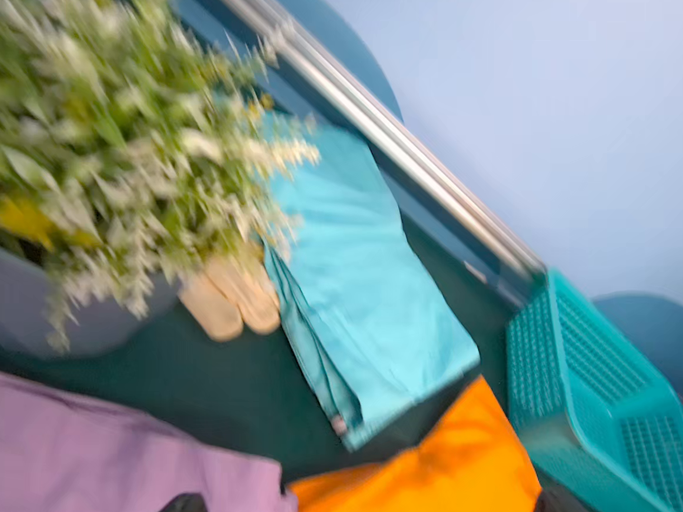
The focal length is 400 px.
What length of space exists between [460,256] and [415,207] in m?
0.101

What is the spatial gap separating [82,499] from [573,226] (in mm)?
601

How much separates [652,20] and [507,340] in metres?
0.370

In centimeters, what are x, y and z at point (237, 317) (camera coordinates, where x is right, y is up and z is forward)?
(-7.8, -4.5, 31.4)

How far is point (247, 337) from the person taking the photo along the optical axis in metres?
0.318

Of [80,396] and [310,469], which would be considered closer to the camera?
[80,396]

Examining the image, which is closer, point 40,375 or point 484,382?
point 40,375

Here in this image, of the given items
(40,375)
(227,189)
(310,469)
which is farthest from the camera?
(310,469)

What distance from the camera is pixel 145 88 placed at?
134mm

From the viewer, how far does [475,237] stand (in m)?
0.544

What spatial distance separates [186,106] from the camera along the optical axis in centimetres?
13.8

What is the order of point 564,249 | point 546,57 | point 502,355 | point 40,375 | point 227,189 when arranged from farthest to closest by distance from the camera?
point 564,249 > point 502,355 > point 546,57 > point 40,375 > point 227,189

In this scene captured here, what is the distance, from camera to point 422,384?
365 mm

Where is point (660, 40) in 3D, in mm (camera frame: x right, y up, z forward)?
(340, 216, 388)

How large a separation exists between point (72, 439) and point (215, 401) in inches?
3.29

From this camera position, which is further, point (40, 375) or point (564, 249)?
point (564, 249)

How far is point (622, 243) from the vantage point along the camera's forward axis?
549mm

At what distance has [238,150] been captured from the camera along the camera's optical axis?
157mm

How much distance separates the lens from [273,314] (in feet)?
1.084

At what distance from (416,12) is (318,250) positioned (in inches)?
11.27

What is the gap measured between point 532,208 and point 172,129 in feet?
1.733

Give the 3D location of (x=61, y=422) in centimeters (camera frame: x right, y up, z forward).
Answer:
(-14.2, -8.0, 21.8)

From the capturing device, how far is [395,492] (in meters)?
0.308
